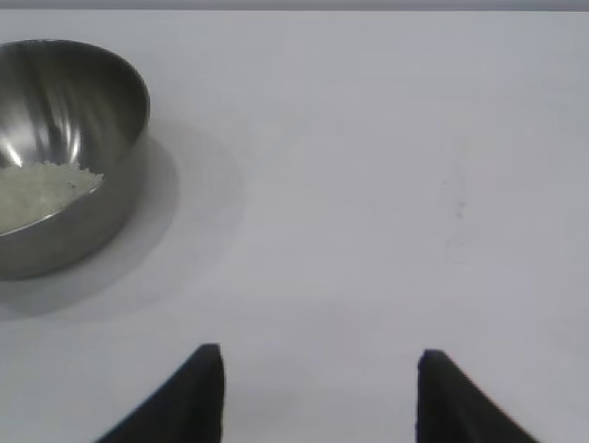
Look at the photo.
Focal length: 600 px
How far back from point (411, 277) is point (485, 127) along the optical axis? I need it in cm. How much farther point (485, 127) is than point (411, 277) from the camera: 10.0 cm.
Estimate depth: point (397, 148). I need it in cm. From where the picture was taken, point (397, 148) is about 51.0 cm away.
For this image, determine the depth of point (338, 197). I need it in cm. The depth of point (338, 197) is 47.7 cm.
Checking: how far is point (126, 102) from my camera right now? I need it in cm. Point (126, 102) sits 48.9 cm from the camera.
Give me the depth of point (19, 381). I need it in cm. Judging by eye, point (19, 381) is 39.4 cm from the camera.
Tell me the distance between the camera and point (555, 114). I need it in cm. Measured from the camera, point (555, 114) is 51.9 cm away.
